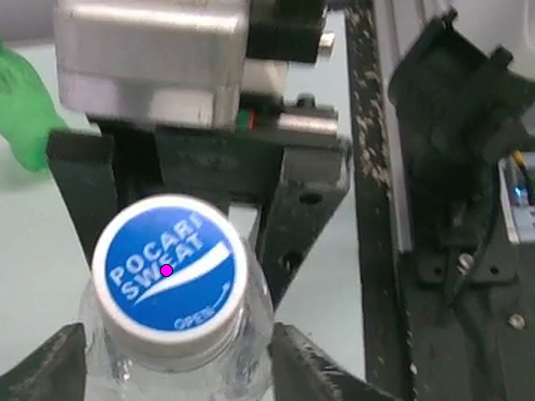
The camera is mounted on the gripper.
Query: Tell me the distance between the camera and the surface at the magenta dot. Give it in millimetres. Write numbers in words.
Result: One hundred eight millimetres
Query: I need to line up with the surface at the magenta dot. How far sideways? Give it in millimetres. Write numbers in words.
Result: Left two millimetres
